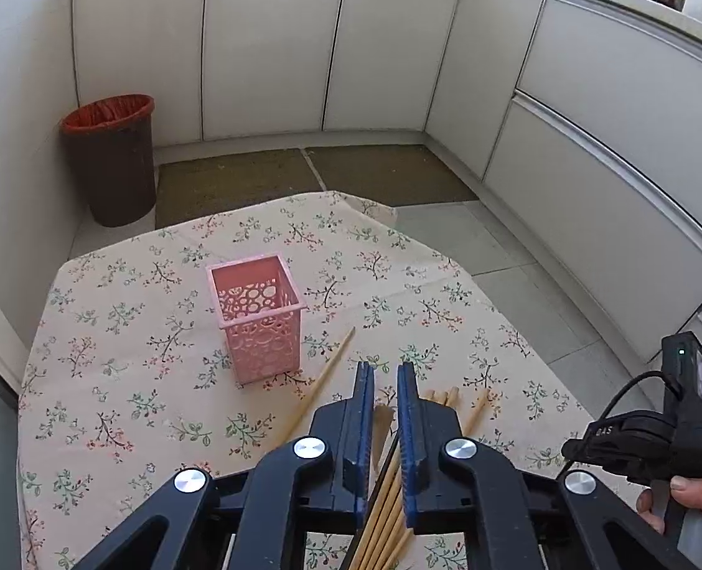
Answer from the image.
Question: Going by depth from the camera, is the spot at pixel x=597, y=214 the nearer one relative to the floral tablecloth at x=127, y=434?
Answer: No.

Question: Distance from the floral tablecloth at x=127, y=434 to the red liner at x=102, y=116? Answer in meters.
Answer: 0.928

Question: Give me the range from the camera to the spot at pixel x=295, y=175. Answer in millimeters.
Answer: 1151

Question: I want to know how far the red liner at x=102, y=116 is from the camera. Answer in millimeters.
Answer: 824

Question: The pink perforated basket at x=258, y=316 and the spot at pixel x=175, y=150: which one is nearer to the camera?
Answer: pink perforated basket at x=258, y=316

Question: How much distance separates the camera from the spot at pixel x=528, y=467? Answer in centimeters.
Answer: 33.1

